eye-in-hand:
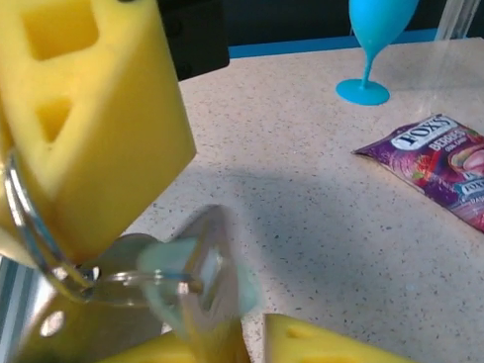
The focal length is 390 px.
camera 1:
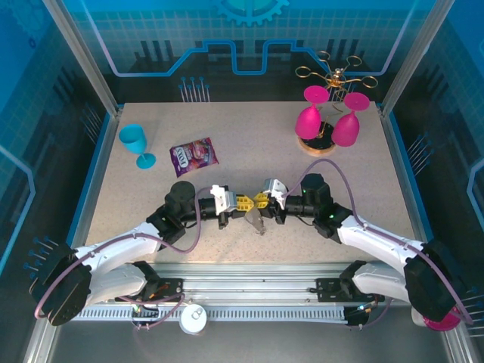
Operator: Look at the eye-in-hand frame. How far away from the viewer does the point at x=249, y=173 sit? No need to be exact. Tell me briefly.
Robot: Depth: 416 mm.
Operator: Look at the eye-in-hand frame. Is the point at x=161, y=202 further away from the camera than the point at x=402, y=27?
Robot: Nope.
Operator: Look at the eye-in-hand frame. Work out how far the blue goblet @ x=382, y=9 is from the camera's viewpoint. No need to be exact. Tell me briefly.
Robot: Depth: 446 mm.
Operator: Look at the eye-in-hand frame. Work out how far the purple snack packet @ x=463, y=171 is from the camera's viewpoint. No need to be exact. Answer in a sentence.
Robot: It's 375 mm away.
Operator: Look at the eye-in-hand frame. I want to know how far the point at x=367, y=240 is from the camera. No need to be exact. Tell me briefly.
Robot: Somewhere near 347 mm.
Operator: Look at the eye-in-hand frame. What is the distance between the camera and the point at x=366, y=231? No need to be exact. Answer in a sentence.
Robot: I'd say 356 mm.
